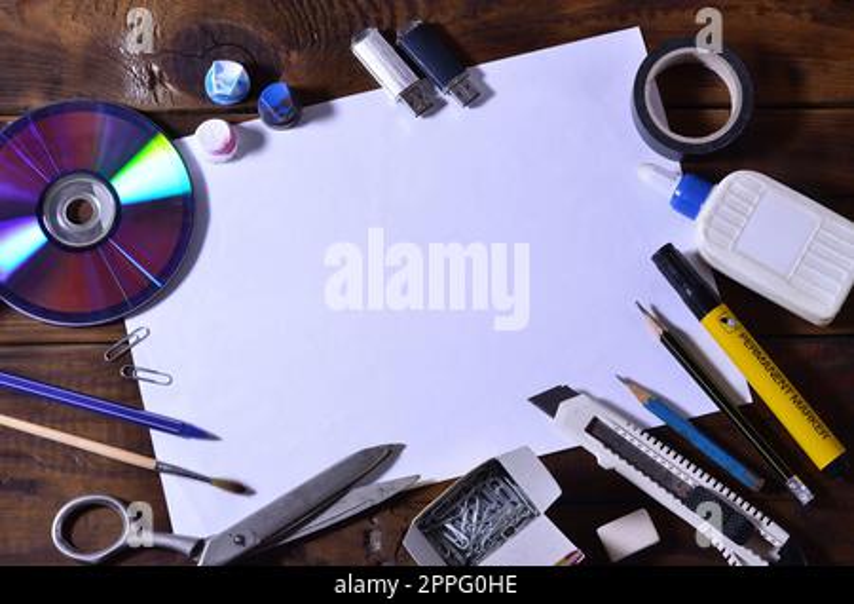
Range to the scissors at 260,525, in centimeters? roughly 87.3 cm
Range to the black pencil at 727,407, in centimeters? roughly 89.2 cm
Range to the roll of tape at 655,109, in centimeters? roughly 91.0 cm
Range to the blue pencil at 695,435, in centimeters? roughly 88.8 cm
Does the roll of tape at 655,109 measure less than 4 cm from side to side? no
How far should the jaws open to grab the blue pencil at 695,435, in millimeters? roughly 8 mm
